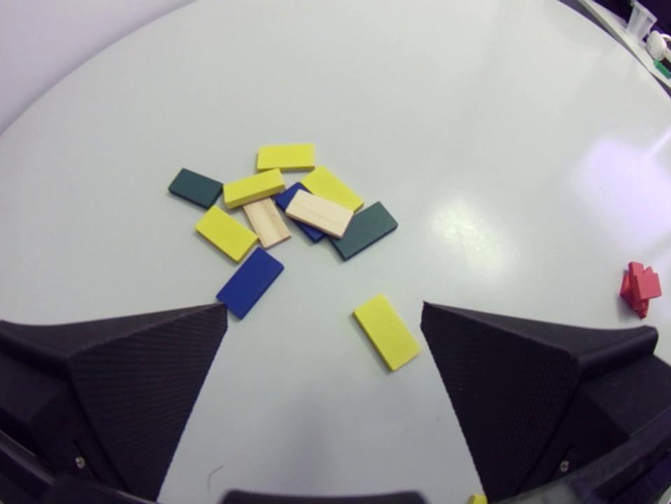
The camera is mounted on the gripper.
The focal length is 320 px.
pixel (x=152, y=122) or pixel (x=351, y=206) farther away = pixel (x=152, y=122)
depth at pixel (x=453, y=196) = 22 cm
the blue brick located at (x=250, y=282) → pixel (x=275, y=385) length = 6 cm
